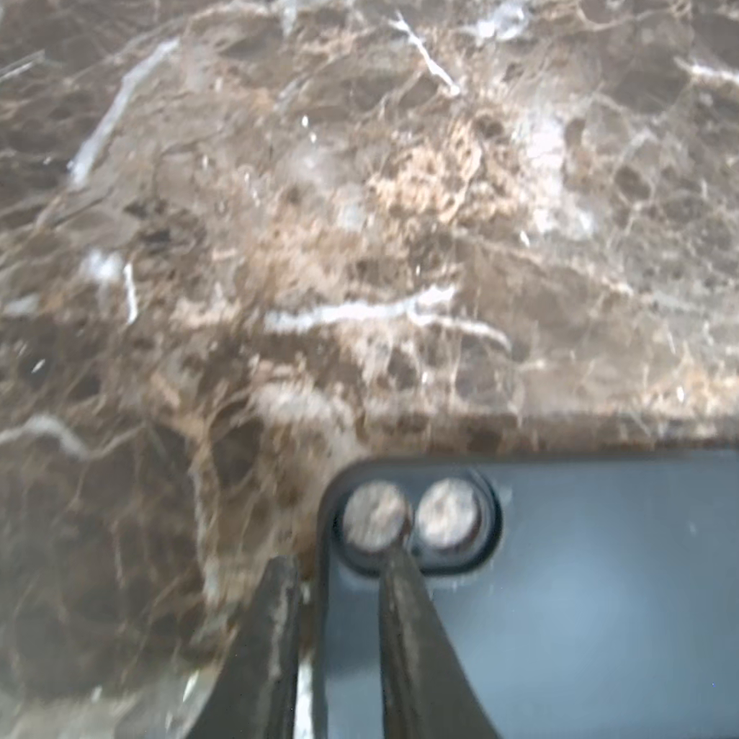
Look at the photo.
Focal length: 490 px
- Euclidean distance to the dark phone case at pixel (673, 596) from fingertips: 9 cm
